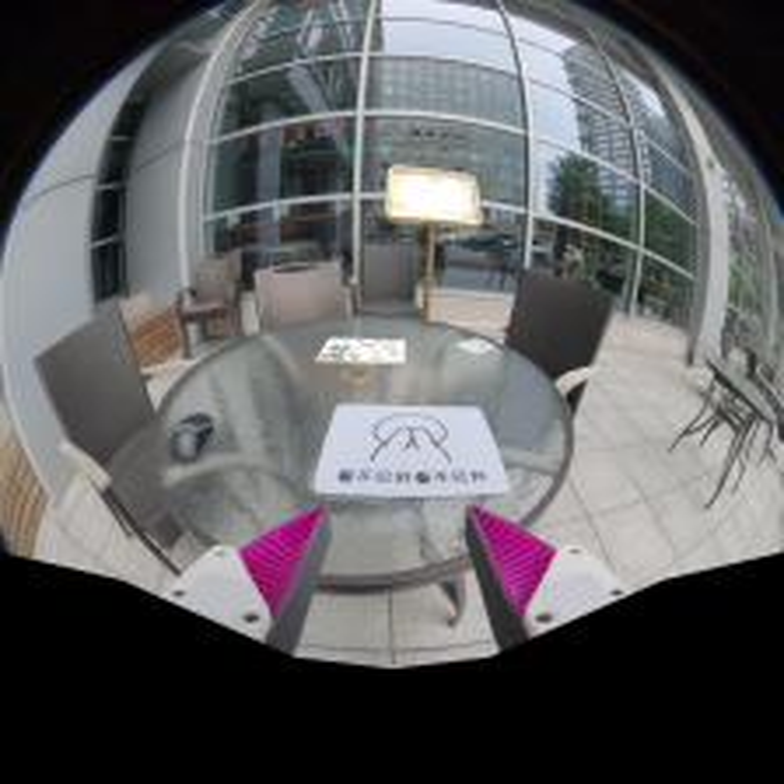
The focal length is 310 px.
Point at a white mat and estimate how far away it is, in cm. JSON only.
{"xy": [414, 435], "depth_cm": 48.6}
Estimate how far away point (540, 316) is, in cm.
128.9
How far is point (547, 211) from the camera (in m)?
2.548
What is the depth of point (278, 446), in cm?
45.6
